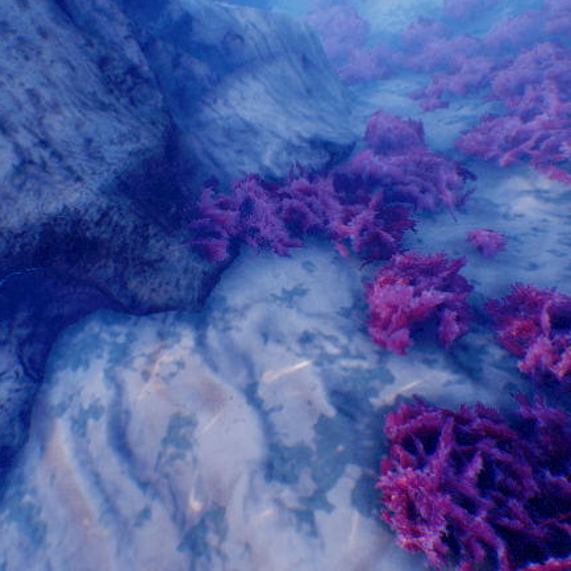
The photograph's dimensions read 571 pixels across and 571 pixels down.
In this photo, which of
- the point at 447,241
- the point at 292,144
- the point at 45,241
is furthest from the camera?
the point at 292,144

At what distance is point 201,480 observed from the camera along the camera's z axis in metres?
3.93

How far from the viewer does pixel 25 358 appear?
4.72 m

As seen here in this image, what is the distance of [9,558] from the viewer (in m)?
4.10

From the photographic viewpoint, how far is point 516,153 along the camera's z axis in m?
6.32

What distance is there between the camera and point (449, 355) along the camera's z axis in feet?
13.9

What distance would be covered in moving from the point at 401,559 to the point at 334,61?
11544 millimetres

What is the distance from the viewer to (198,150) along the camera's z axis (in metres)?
5.91

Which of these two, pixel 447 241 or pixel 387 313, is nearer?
pixel 387 313

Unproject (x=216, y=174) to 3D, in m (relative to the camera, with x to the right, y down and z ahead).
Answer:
(-1.04, -1.67, 6.04)

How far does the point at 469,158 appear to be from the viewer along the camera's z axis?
22.0 ft

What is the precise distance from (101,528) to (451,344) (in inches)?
145

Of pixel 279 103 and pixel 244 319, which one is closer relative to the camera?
pixel 244 319

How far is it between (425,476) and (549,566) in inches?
28.5

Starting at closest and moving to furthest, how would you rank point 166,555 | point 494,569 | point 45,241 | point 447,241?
point 494,569 → point 166,555 → point 45,241 → point 447,241

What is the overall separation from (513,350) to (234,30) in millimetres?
6654

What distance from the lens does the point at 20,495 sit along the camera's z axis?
14.3 ft

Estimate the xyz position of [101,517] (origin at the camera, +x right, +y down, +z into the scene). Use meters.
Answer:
(-1.71, 2.11, 4.04)

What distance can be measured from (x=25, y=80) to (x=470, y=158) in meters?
6.18

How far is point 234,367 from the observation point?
450 cm

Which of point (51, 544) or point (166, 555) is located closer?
point (166, 555)

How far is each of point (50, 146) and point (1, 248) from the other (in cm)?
110

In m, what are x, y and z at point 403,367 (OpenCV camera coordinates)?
(1.08, 0.73, 4.21)
